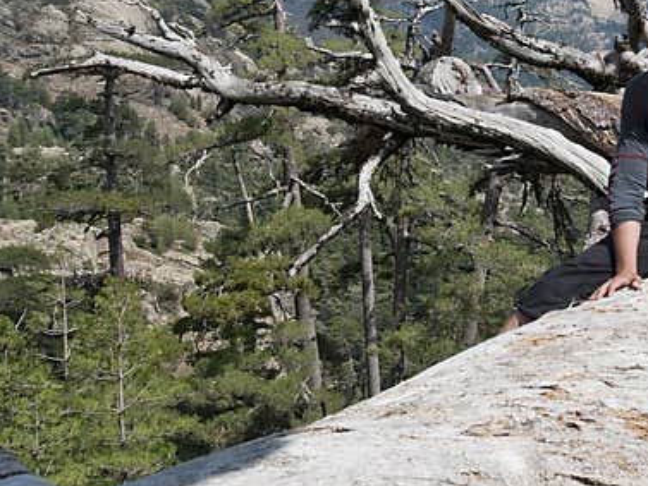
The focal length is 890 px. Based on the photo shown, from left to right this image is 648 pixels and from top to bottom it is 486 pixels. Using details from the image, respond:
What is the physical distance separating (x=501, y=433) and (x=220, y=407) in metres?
21.0

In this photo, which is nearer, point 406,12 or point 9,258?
point 406,12

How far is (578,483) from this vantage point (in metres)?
1.92

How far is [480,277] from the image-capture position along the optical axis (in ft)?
70.4

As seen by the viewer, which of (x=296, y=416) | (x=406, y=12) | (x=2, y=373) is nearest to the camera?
(x=406, y=12)

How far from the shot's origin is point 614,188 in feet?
9.72

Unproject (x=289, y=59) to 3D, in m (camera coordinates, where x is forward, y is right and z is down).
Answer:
(15.20, -0.56, -3.16)

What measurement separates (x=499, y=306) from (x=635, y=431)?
20.4 m

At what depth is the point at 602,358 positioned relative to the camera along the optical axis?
7.61 ft

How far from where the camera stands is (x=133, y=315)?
21.2 meters

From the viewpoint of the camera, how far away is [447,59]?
6.58 metres

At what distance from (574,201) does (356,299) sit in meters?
31.8

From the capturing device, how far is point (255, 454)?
7.04ft

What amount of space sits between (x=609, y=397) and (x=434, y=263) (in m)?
21.2

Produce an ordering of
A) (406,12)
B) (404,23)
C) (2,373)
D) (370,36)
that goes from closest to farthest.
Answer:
(370,36) < (404,23) < (406,12) < (2,373)

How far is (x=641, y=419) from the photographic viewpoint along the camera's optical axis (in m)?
2.09

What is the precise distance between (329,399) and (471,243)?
6.08m

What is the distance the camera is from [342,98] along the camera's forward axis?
17.6ft

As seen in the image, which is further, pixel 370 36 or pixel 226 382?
pixel 226 382

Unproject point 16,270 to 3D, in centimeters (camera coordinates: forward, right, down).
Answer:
(4071, -1316, 110)

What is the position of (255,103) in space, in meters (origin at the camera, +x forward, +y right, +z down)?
(5.28, -0.39, -0.83)

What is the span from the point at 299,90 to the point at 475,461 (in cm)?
360

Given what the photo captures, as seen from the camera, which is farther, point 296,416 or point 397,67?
point 296,416
